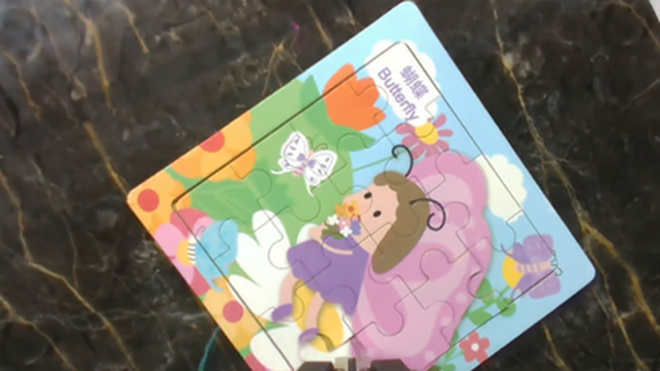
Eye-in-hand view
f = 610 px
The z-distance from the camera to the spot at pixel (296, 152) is 26.2 cm.
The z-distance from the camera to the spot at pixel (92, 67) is 26.3 cm.
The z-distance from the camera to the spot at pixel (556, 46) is 27.0 cm.
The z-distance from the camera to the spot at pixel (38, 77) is 26.2 cm.
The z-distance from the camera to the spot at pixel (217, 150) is 26.2 cm.
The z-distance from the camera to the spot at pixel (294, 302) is 26.3 cm.
